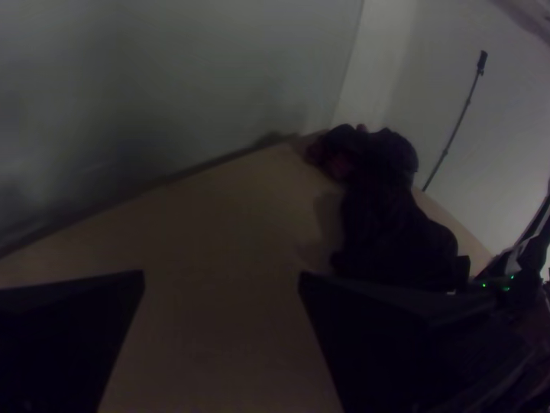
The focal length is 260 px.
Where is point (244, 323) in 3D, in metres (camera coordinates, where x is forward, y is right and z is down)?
(0.333, -0.037, 0.160)

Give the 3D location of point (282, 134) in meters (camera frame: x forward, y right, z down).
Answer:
(0.950, 0.032, -0.265)

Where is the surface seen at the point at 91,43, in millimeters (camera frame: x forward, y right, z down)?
(309, -299, -293)

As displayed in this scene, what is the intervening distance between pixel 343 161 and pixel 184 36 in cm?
47.1

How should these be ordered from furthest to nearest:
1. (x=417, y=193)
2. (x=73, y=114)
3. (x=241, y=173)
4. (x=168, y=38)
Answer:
(x=417, y=193)
(x=241, y=173)
(x=168, y=38)
(x=73, y=114)

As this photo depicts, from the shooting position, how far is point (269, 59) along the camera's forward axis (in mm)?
672

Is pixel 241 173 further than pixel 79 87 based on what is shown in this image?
Yes

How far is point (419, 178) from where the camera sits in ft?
4.69

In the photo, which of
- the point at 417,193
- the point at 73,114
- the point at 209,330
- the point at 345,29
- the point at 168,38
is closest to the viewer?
the point at 209,330

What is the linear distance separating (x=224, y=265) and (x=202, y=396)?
202 mm

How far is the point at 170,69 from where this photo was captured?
471 millimetres

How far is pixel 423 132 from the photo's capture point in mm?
1388

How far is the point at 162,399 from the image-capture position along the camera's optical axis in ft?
0.74

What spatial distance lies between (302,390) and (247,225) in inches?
11.53

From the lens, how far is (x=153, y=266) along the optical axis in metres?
0.36

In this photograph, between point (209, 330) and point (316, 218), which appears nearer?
point (209, 330)

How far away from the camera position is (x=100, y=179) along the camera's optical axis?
48.8 centimetres

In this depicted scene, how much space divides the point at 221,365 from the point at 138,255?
8.27 inches

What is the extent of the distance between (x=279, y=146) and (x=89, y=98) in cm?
49.6

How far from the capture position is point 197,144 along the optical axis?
66.7 centimetres

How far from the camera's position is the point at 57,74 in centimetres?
29.2

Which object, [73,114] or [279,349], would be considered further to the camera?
[73,114]

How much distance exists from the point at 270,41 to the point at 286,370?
0.74m
